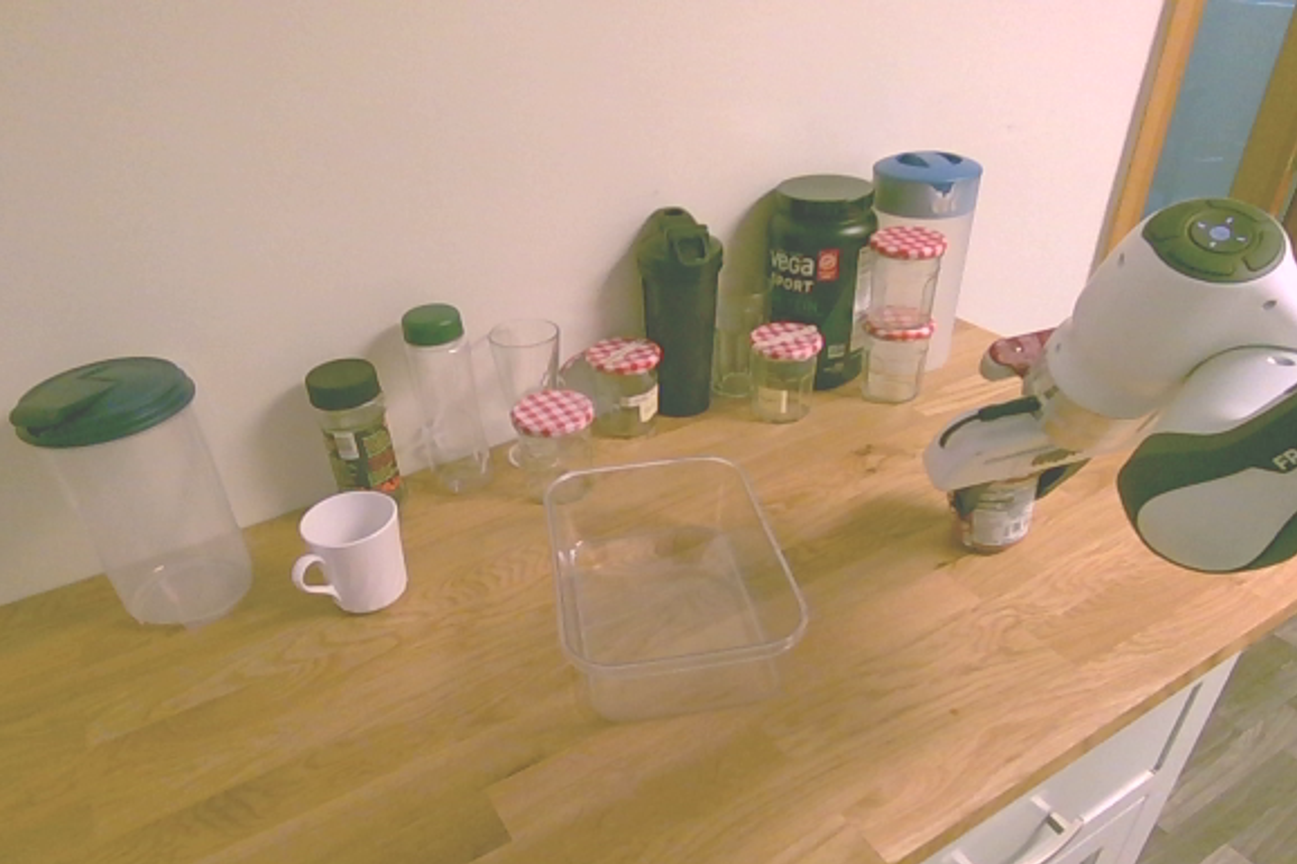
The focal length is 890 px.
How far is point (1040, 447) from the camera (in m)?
0.68
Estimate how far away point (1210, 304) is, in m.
0.49
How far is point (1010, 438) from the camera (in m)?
0.65
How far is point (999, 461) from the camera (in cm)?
68.2
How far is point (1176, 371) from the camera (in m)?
0.55
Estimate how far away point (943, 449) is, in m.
0.68
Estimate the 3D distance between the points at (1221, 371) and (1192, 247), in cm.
7.7
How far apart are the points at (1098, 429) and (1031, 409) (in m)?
0.05
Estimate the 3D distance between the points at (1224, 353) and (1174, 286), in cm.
6.8
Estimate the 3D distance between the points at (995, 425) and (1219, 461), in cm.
19.1
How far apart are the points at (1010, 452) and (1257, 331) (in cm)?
18.9
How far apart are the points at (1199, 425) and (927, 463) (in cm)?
22.3
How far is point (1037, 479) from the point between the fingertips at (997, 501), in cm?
3.9
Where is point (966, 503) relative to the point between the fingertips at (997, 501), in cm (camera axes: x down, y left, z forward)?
0.4, 4.4, -4.0
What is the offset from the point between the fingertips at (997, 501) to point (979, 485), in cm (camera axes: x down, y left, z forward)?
-1.0, 4.7, -7.8
